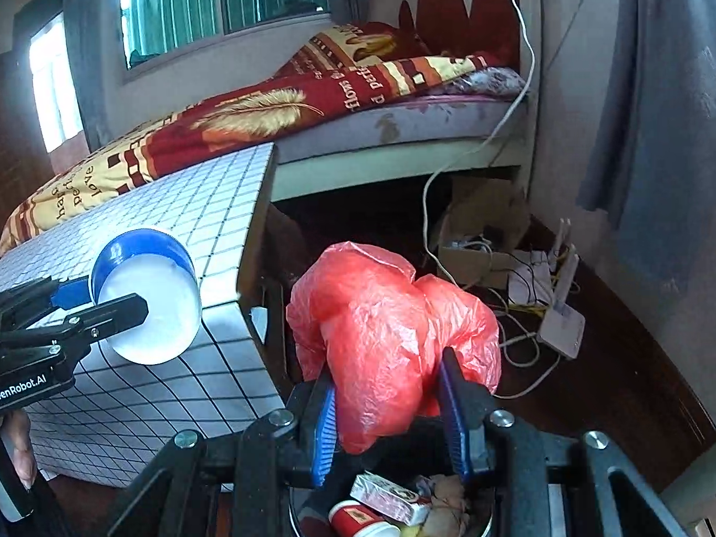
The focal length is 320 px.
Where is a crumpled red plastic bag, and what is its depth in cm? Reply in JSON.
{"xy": [391, 327], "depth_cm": 10.5}
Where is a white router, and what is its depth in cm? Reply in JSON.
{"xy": [561, 327], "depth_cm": 68.1}
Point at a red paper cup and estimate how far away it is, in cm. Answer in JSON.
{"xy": [367, 532], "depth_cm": 30.4}
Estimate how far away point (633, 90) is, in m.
0.362
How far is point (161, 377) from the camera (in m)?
0.264
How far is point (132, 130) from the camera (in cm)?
148.5
